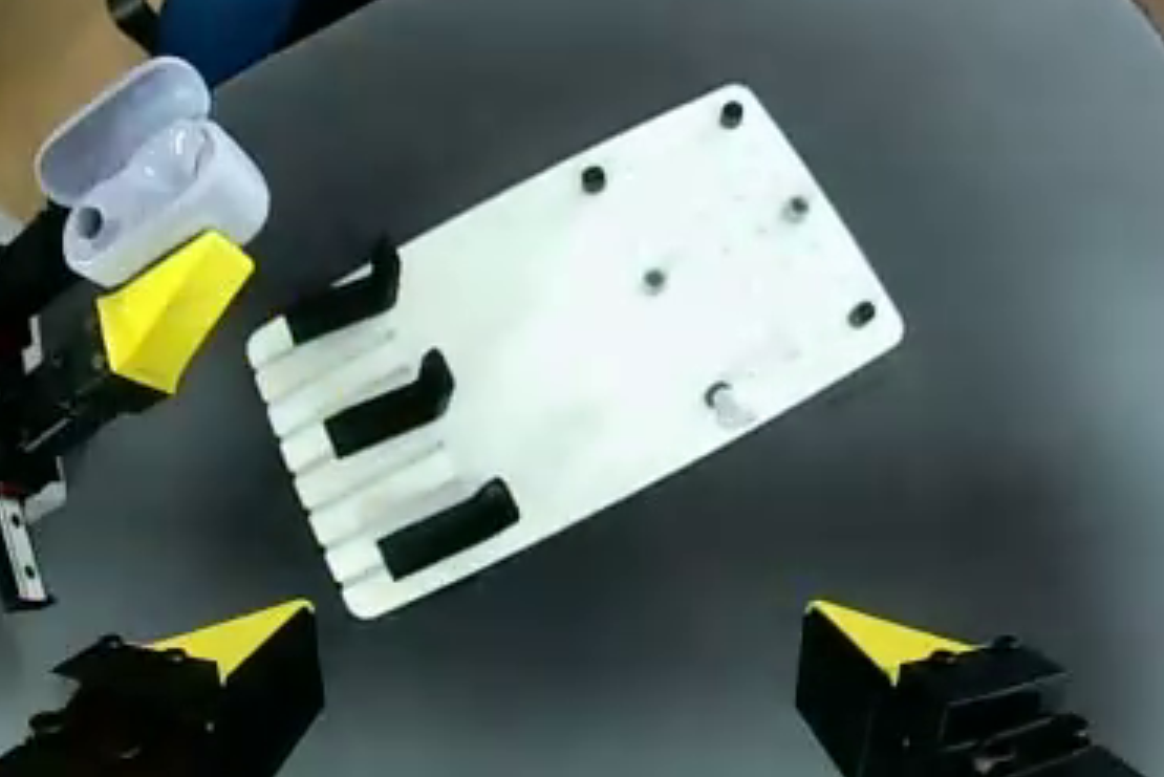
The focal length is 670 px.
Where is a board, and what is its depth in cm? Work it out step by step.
Position in the image: (621, 281)
Endpoints: (488, 198), (637, 489)
Apparent size = √((637 − 488)² + (489 − 198)²) = 327 px
Physical size ≈ 16.0 cm
Distance = focal length × physical size / apparent size = 670 × 16.0 / 327 = 32.8 cm
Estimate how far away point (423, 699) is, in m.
0.291
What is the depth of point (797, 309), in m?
0.302
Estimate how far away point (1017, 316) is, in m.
0.297
